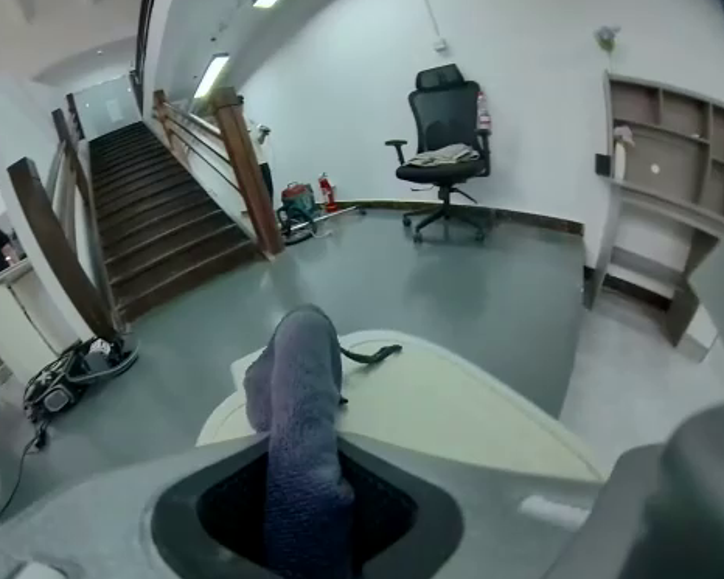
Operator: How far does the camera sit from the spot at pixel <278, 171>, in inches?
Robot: about 129.4 inches
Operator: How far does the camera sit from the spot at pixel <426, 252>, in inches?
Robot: about 54.1 inches
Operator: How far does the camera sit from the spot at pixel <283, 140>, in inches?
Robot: about 113.5 inches
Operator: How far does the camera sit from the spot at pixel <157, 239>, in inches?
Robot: about 59.2 inches
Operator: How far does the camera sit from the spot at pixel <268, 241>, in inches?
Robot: about 66.8 inches
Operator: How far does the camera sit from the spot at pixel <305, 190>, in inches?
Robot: about 95.0 inches
